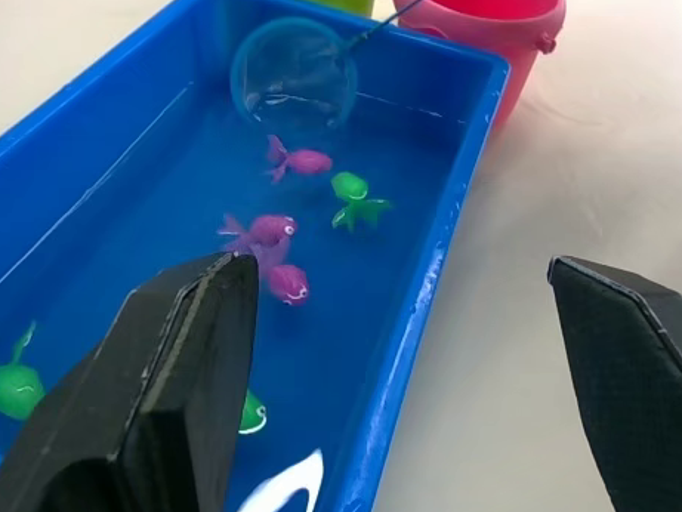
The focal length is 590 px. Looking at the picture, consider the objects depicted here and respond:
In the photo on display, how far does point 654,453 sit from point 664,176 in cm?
41.4

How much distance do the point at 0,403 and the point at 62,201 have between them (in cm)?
10.4

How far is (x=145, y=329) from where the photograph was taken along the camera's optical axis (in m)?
0.07

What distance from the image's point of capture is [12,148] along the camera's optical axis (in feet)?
0.84

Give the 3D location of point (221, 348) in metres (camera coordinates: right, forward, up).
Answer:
(-0.015, 0.074, -0.011)

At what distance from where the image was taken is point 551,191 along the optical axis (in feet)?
1.28

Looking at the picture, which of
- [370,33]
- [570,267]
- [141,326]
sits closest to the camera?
[141,326]

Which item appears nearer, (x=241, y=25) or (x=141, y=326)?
(x=141, y=326)

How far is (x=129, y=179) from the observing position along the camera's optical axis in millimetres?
332

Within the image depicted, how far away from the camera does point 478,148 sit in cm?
27.2

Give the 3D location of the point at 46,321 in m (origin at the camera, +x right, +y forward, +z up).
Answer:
(-0.130, 0.269, -0.029)

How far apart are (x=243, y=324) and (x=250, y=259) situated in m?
0.01

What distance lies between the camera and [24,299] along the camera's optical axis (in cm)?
27.6

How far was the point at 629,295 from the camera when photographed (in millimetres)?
72

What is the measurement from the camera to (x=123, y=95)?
0.31m

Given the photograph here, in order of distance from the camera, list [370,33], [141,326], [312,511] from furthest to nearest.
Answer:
[370,33] > [312,511] > [141,326]

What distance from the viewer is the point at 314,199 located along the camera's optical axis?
0.34 metres

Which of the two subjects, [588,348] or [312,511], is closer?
[588,348]

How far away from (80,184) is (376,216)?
0.507ft

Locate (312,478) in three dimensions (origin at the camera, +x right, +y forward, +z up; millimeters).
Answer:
(-11, 236, -89)

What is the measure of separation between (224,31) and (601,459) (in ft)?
1.20

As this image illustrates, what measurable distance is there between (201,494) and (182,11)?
335 millimetres

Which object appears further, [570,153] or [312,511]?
[570,153]
